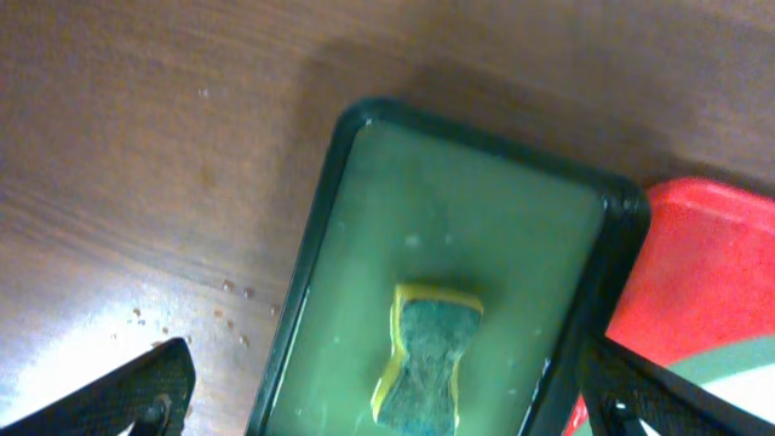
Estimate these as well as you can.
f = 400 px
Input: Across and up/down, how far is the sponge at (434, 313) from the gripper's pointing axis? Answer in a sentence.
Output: The in-plane displacement from the gripper axis to the sponge at (434, 313) amounts to 1.1 inches to the right and 3.4 inches down.
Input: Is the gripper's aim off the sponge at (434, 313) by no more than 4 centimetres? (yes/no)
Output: no
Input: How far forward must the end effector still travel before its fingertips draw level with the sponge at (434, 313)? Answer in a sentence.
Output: Along the gripper's pointing direction, the sponge at (434, 313) lies ahead of the fingertips by 4.8 inches.
